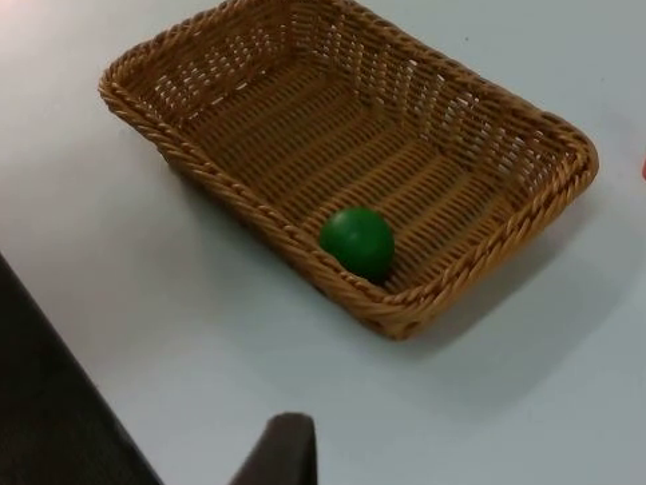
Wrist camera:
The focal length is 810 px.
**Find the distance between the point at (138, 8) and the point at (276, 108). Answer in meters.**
0.197 m

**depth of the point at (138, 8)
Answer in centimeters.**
71.5 cm

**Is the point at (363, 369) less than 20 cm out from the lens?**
No

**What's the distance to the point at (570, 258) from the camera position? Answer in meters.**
0.501 m

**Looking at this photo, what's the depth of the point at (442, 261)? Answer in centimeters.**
49.3 cm

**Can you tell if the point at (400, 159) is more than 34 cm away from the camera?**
Yes

